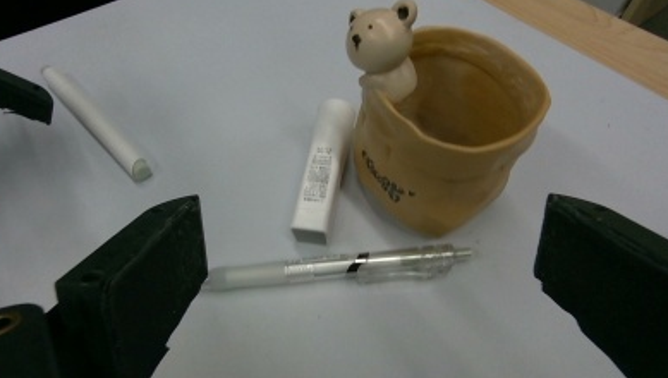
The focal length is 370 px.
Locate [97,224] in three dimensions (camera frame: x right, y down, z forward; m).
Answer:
(-0.140, 0.021, 0.221)

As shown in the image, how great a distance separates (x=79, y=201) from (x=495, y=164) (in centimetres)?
23.7

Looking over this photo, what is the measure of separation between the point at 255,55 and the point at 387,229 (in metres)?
0.183

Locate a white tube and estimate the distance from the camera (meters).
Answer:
(321, 170), 0.205 meters

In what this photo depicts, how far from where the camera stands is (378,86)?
0.506ft

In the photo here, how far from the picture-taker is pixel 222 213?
8.63 inches

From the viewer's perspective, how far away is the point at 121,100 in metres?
0.279

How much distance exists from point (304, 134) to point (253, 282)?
4.08 inches

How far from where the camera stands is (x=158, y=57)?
30.4 cm

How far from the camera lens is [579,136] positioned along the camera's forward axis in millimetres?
233

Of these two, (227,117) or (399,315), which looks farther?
(227,117)

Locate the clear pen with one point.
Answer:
(339,267)

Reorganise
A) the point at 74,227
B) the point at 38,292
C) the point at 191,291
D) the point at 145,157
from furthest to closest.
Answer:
the point at 145,157
the point at 74,227
the point at 38,292
the point at 191,291

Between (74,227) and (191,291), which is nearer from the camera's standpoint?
(191,291)

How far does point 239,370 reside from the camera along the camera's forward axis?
172mm

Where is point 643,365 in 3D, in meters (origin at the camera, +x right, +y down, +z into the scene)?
(0.055, 0.032, 0.066)

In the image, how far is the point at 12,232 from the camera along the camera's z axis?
221 millimetres

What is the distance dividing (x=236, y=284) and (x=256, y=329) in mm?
25

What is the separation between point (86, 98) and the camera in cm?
26.6
